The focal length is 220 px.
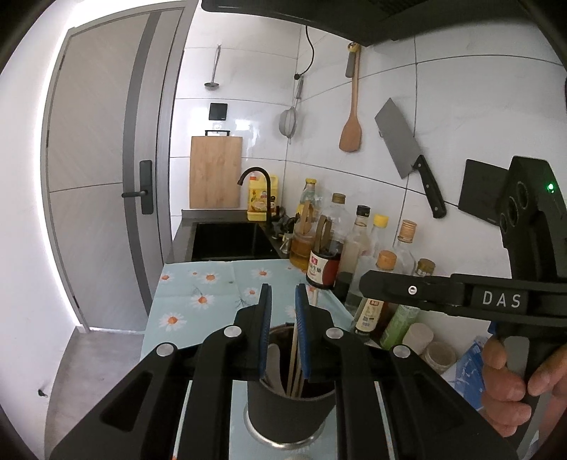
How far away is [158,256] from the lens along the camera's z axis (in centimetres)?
110.2

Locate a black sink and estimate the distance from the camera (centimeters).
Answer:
(230, 241), 108.5 centimeters

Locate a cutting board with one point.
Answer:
(215,173)

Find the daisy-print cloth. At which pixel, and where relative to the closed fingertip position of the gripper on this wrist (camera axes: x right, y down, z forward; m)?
(198, 301), offset (-0.208, 0.122, 0.355)

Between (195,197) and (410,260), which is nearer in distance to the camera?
(410,260)

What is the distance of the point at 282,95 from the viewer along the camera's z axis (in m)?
0.961

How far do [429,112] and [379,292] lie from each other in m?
0.406

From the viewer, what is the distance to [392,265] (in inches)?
13.76

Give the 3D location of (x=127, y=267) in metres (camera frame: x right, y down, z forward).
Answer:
(-0.944, 0.186, 1.056)

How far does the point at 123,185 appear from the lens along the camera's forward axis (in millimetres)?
894

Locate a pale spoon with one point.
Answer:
[275, 361]

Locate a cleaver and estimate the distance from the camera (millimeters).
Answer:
[408,149], 375 millimeters

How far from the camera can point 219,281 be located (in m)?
0.576

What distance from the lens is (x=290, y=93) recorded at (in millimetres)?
966

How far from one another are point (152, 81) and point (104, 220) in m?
0.794

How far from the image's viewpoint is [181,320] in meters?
0.413

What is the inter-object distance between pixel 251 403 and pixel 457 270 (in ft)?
1.243

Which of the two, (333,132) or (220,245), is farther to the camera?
(220,245)

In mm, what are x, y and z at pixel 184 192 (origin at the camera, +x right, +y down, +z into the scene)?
(-510, -223, 1011)

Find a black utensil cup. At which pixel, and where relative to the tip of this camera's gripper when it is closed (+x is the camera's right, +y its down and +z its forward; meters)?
(284, 410), offset (-0.001, 0.123, 0.022)

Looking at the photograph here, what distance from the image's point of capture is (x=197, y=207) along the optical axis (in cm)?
103.8

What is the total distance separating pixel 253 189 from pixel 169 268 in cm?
60.5

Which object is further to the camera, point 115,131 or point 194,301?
point 115,131
